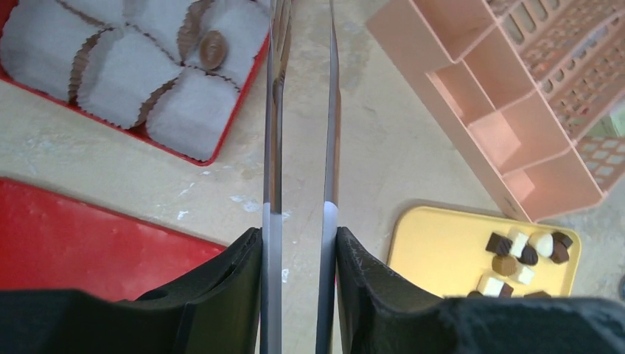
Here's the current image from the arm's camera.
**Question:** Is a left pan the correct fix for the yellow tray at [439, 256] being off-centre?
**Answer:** No

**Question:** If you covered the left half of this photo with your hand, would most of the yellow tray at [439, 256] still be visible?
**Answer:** Yes

